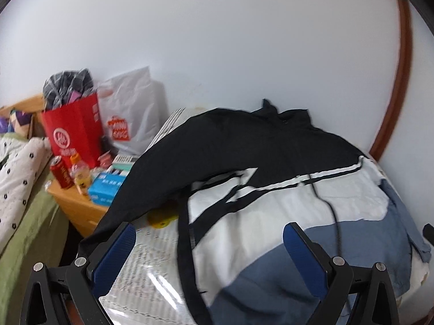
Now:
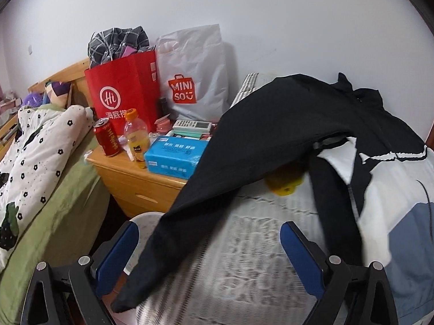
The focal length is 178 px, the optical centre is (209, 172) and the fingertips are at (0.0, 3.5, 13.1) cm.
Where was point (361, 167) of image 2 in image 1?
[221, 207]
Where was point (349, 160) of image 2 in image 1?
[214, 199]
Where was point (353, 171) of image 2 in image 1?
[202, 212]
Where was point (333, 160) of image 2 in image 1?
[192, 202]
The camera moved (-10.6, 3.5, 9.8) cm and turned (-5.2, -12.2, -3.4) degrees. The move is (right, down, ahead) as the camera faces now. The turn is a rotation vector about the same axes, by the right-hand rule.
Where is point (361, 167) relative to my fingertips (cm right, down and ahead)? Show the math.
Same point in image 1: (221, 207)
Lens distortion: too large to triangulate
Depth by eye ≈ 15.3 cm
Right of the camera ≈ 18.2 cm
Down from the camera ≈ -0.5 cm
Offset = (right, down, depth) - fingertips = (18.2, -0.5, 15.3) - (0.0, 3.5, 13.1) = (18.2, -4.0, 2.2) cm
Between the fingers? no
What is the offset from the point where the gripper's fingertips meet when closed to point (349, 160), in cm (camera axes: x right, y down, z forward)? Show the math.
Same point in image 1: (214, 199)
Lens distortion: too large to triangulate
Depth by eye ≈ 17.3 cm
Right of the camera ≈ 17.8 cm
Down from the camera ≈ -1.5 cm
Offset = (right, down, depth) - fingertips = (17.8, -1.5, 17.3) - (0.0, 3.5, 13.1) = (17.8, -5.0, 4.2) cm
Between the fingers? no
